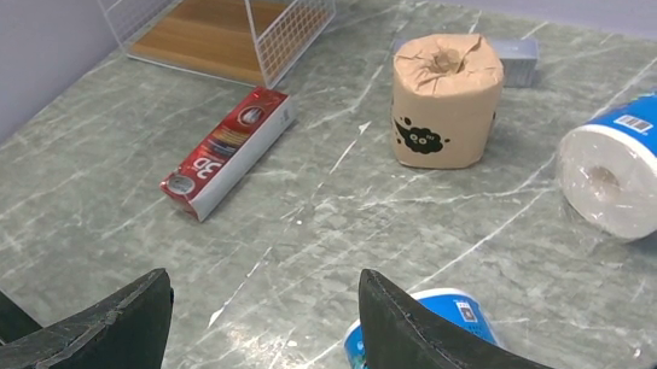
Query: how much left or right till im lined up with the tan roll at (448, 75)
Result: 169 mm to the right.
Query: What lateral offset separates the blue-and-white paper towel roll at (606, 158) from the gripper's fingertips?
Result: 287 mm to the right.
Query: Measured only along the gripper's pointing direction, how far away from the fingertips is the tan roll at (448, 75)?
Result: Roughly 329 mm.
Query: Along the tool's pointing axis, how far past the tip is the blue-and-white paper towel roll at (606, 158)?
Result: Roughly 224 mm.
